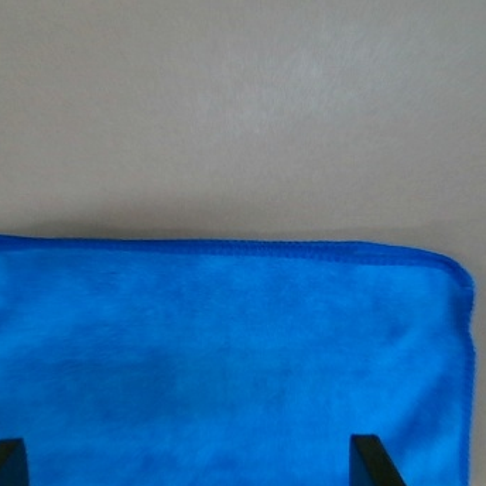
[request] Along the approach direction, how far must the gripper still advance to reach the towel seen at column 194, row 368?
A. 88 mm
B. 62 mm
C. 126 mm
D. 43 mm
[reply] C
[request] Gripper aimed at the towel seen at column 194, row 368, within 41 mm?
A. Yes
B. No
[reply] A
